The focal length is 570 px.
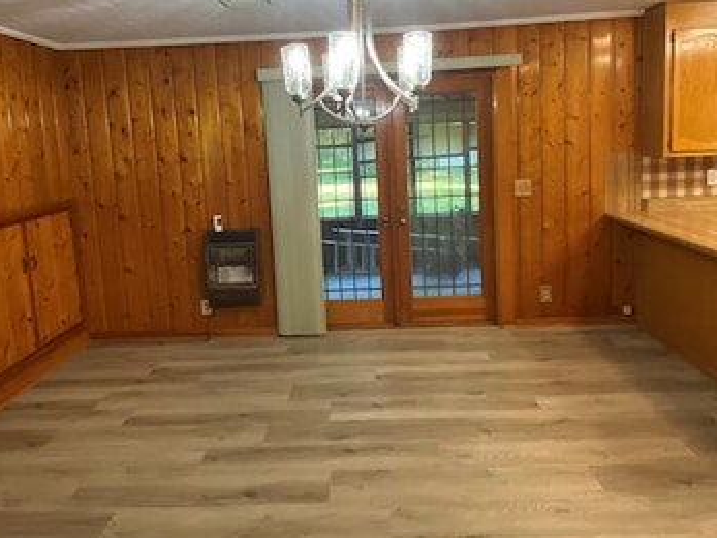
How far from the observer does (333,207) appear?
4412 mm

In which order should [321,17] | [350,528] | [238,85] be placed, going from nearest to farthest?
[350,528] < [321,17] < [238,85]

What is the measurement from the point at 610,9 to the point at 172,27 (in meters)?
2.98

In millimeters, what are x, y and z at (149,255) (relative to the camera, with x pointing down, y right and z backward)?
(-130, -1639, -4444)

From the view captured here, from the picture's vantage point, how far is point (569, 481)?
263cm

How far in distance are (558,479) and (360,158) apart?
8.41 ft

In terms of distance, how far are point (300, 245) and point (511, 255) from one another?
160cm

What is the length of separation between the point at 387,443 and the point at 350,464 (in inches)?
9.7

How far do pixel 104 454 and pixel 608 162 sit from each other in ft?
12.3

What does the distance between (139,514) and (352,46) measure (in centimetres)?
212

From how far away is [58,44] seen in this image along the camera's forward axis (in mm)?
3984

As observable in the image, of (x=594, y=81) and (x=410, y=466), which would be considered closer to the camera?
(x=410, y=466)

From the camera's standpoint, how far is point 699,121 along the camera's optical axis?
12.1 feet

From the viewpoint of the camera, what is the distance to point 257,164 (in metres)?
4.27

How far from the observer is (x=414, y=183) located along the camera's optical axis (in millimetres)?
4315

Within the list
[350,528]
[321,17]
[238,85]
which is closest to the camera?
[350,528]

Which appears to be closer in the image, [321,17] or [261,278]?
[321,17]

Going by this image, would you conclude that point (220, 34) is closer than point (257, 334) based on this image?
Yes

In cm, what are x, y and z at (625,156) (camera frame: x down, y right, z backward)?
(-85, 196, -412)

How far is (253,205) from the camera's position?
4357 millimetres

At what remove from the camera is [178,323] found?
15.0ft

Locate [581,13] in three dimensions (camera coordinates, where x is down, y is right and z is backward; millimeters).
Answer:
(-1788, 1554, -3759)

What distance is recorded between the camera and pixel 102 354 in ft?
14.2
